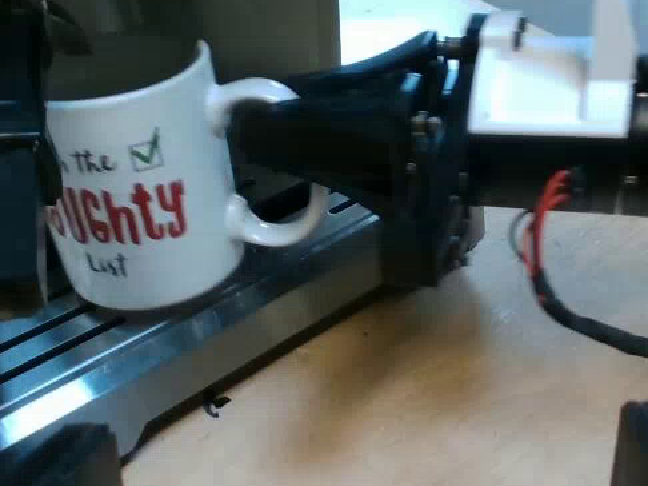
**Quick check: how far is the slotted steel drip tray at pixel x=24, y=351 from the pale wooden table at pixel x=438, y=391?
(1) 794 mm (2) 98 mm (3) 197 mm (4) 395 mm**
3

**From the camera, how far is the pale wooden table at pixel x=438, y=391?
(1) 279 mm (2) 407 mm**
2

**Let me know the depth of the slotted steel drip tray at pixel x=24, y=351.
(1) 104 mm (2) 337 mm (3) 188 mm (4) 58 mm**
2

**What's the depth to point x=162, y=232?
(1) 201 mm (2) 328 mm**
2

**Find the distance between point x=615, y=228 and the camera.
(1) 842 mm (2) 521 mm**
2

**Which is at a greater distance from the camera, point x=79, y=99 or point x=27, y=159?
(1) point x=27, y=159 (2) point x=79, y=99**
2

